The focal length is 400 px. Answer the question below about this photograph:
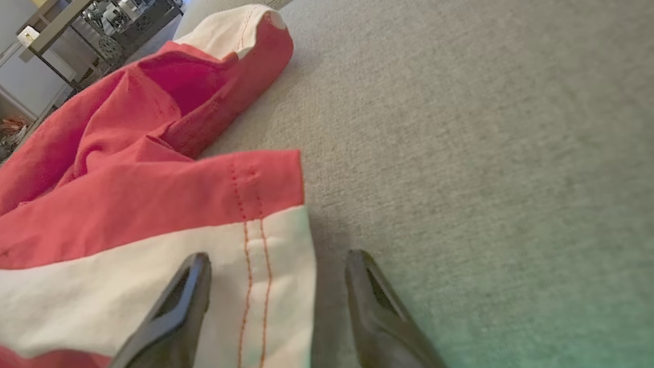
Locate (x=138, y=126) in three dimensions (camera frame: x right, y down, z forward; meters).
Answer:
(-0.092, -0.029, 0.188)

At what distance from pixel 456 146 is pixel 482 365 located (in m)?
0.059

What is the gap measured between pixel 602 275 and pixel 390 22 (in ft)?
0.429

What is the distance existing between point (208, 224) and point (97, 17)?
10.374 ft

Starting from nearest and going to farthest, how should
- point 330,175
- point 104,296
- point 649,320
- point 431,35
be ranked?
point 649,320
point 104,296
point 330,175
point 431,35

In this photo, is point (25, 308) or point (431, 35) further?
point (431, 35)

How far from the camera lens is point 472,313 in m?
0.086

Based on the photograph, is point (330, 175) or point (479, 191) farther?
point (330, 175)

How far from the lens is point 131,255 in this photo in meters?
0.101

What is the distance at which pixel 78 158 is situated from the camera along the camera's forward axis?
0.614ft

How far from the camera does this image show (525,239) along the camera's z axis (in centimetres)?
9.0

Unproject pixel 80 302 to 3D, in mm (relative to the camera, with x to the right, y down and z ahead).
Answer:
(-66, 31, 96)

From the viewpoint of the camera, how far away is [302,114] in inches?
6.61

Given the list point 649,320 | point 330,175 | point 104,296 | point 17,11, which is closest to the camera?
point 649,320

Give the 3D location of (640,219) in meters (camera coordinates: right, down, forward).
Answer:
(0.059, 0.007, 0.082)

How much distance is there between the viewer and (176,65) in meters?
0.193

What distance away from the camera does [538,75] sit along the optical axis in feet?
0.387

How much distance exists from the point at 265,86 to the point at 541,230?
5.70 inches

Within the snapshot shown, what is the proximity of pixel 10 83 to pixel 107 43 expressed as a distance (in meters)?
0.697

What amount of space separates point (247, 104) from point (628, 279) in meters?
0.163

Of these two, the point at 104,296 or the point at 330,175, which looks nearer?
the point at 104,296

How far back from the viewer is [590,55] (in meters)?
0.113

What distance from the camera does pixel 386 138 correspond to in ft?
0.436
